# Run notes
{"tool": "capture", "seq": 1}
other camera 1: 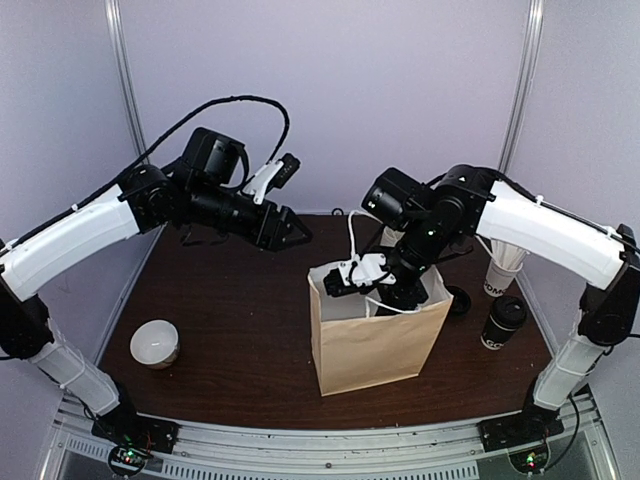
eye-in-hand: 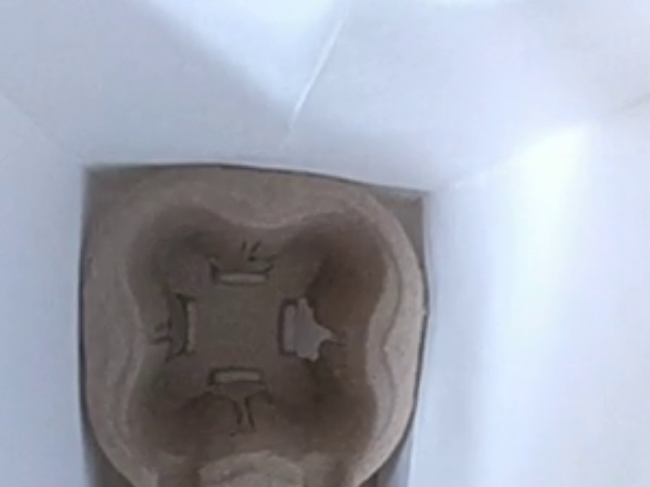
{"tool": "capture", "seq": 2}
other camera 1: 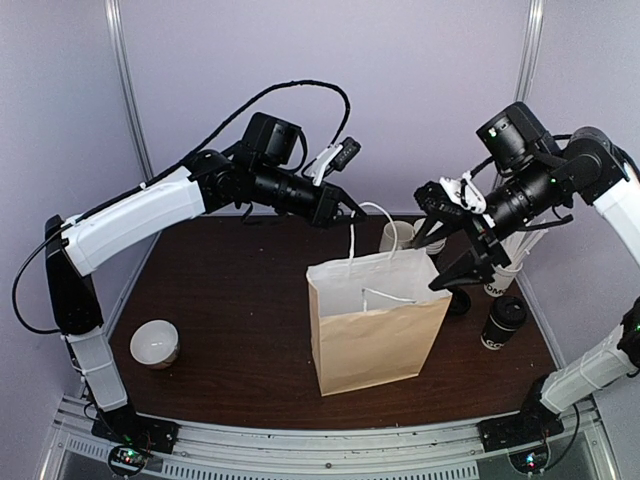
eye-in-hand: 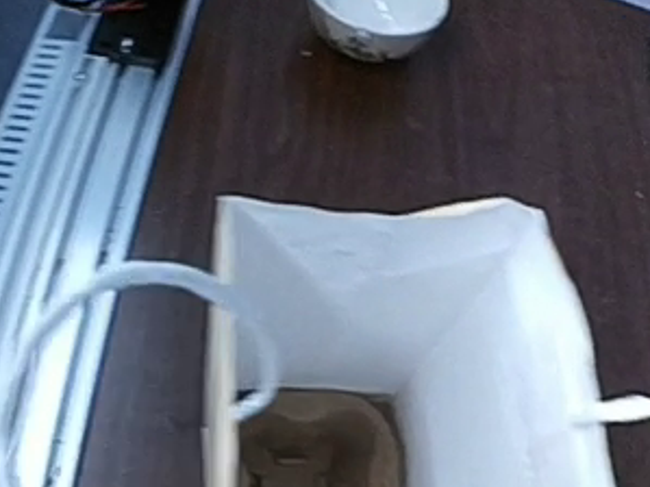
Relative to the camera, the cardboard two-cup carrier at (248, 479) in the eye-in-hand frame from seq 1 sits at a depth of 23 cm.
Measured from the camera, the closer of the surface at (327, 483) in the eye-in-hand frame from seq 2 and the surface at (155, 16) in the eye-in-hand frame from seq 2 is the surface at (327, 483) in the eye-in-hand frame from seq 2.
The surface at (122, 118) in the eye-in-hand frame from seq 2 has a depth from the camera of 56 cm.
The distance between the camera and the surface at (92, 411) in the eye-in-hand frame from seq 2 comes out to 44 cm.
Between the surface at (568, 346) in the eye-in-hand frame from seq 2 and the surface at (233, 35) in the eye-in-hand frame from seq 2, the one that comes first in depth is the surface at (568, 346) in the eye-in-hand frame from seq 2.
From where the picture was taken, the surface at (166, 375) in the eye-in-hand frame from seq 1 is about 23 cm away.
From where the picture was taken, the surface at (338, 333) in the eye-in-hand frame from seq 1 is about 25 cm away.
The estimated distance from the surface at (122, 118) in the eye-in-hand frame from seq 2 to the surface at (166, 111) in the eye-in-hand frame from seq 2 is 3 cm.
